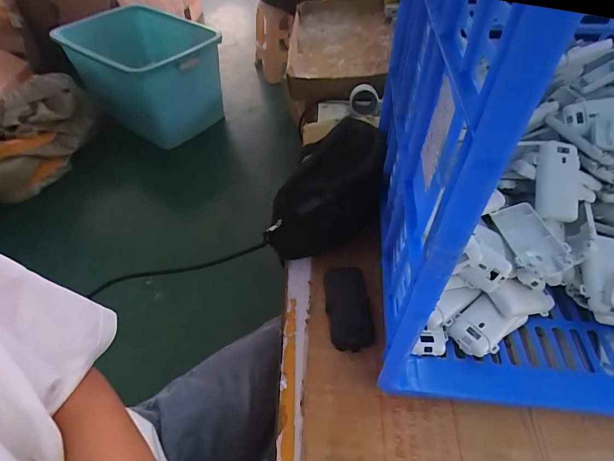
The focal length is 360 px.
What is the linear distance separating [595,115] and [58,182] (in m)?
1.788

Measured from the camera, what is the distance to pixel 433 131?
298 millimetres

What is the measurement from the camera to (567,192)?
418mm

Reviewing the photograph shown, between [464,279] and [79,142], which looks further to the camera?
[79,142]

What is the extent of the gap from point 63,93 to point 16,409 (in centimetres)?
166.8

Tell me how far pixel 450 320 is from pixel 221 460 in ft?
1.091

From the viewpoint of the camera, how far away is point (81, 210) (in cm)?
159.9

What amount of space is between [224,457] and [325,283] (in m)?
0.254

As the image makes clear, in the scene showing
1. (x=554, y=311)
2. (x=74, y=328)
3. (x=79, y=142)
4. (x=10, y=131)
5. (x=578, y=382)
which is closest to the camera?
(x=74, y=328)

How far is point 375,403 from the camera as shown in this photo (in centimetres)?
39.1

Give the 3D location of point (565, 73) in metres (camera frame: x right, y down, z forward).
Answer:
(0.311, -0.188, 0.435)

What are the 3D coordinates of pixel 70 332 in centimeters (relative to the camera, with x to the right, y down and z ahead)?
(-20.3, 8.7, 31.2)

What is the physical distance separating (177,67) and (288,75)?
1388 millimetres

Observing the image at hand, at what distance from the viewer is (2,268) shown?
260mm

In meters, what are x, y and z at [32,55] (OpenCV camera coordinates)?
(-1.557, -0.992, 2.053)

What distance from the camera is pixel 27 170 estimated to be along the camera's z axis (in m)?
1.440

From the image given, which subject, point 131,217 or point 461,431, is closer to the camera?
point 461,431

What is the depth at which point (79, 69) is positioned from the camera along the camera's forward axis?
5.455 ft

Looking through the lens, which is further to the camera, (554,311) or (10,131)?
(10,131)

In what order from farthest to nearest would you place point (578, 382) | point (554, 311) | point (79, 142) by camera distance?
point (79, 142) → point (554, 311) → point (578, 382)

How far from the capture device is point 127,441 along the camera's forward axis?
0.911 ft

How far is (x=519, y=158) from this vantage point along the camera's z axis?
46.3 cm

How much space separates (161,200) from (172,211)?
0.247 feet
